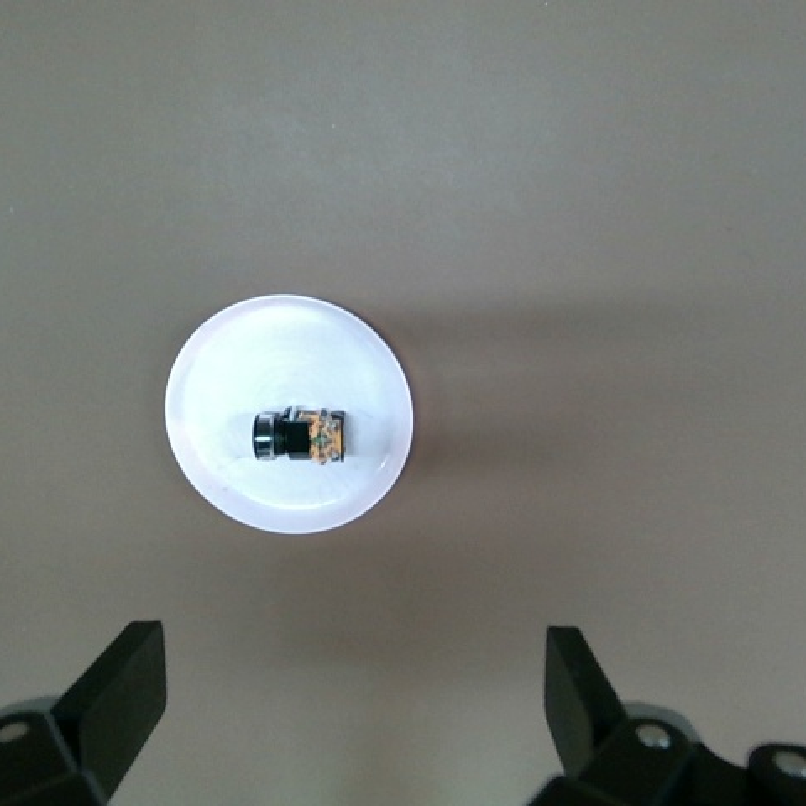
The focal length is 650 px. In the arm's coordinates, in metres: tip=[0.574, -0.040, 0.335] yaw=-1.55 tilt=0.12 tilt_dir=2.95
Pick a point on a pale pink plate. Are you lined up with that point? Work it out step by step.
Pale pink plate: at (225, 462)
Spot straight below the gripper: (396, 383)
Gap right in the picture ≈ -0.135 m
Gap up in the picture ≈ -0.064 m
Picture right, in the arm's axes = (cos(yaw), sin(yaw)) = (cos(-1.55), sin(-1.55)) = (0.021, -1.000)
Picture up, in the arm's axes = (-sin(yaw), cos(yaw)) = (1.000, 0.021)
Move = gap right × picture right + gap up × picture up = -0.135 × (0.021, -1.000) + (-0.064) × (1.000, 0.021) = (-0.067, 0.134) m
Goal = tip + move = (0.574, -0.040) + (-0.067, 0.134) = (0.507, 0.094) m
Length of the move = √((-0.067)² + 0.134²) = 0.150 m
Lined up (within 0.02 m)? 0.150 ≥ 0.02, so no
